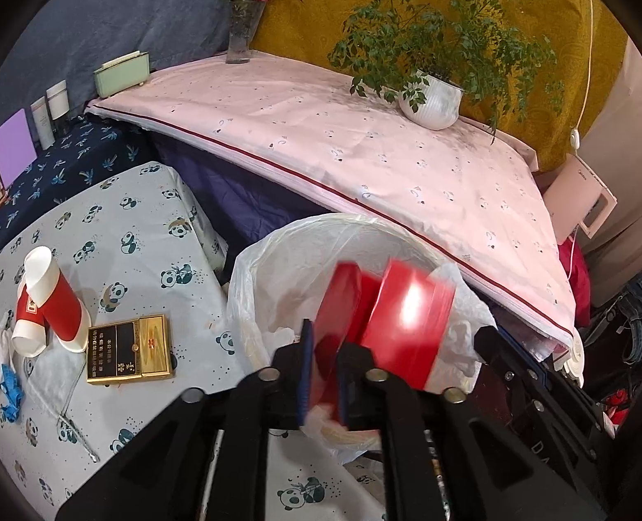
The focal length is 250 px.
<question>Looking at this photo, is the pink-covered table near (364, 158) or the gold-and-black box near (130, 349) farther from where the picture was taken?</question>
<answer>The pink-covered table.</answer>
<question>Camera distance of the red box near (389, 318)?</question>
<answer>0.111m.</answer>
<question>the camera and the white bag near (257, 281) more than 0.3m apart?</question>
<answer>No.</answer>
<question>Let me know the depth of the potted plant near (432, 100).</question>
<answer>0.453m.</answer>
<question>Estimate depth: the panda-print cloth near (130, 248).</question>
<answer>0.229m.</answer>
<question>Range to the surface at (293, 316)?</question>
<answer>0.397m.</answer>
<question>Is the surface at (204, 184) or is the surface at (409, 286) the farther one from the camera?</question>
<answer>The surface at (204, 184).</answer>
